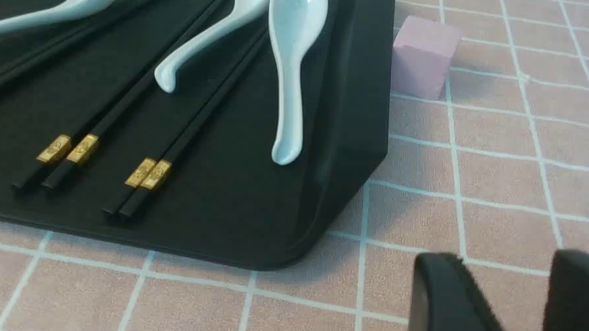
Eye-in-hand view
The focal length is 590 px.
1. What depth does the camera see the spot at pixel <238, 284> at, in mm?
272 mm from the camera.
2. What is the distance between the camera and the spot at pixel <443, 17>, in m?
It's roughly 0.467 m from the lens.
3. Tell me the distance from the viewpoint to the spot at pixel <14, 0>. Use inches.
15.9 in from the camera.
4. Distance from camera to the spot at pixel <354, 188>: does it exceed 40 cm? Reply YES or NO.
NO
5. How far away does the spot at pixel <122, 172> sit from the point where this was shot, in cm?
Looks like 30.8 cm.
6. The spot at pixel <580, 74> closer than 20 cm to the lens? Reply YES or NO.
NO
